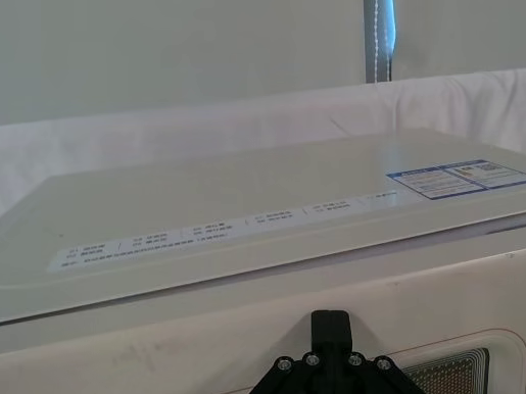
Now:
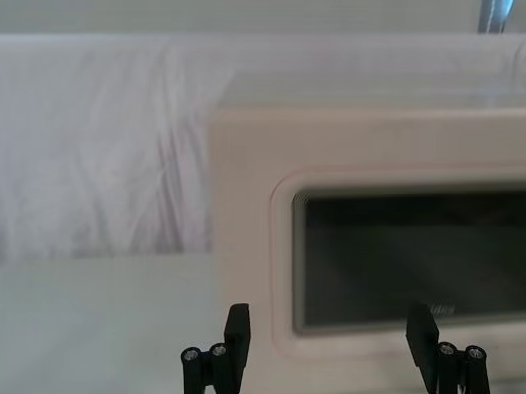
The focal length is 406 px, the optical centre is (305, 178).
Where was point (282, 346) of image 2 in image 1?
out of view
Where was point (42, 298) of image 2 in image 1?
out of view
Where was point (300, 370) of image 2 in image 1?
out of view
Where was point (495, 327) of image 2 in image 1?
out of view
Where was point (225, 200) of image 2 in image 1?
out of view
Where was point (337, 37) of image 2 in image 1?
[189, 108]
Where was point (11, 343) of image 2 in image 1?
out of view
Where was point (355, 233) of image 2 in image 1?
out of view
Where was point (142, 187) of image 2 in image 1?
out of view
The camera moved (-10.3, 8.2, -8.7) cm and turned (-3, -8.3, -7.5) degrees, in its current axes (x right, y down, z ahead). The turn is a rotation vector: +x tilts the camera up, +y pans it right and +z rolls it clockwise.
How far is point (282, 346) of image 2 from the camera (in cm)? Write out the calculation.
Same point in image 1: out of view, so can't triangulate
Depth: about 30.6 cm
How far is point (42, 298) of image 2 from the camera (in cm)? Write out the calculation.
Same point in image 1: out of view, so can't triangulate
Depth: about 48.3 cm
